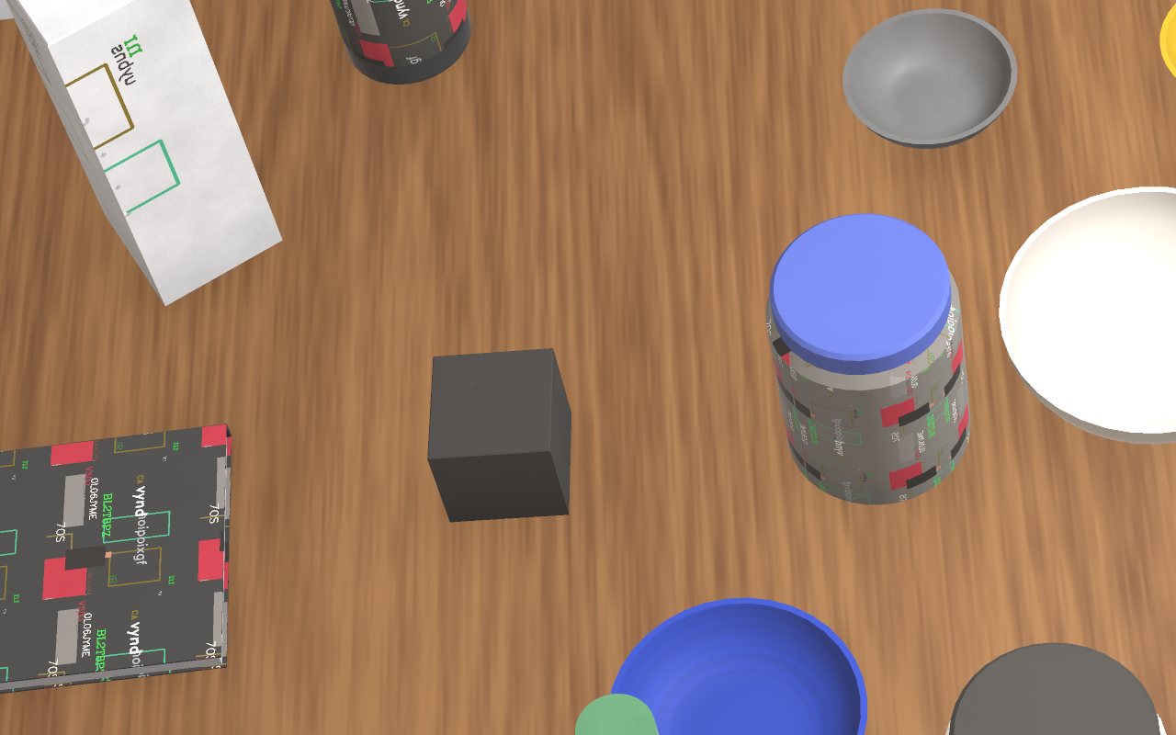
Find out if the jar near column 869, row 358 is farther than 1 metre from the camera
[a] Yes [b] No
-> [a] Yes
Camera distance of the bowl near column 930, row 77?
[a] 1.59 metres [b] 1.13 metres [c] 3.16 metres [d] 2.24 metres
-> [a] 1.59 metres
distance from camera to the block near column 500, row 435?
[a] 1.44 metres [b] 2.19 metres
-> [a] 1.44 metres
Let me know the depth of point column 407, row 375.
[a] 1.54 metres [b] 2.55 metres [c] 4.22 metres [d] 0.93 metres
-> [a] 1.54 metres
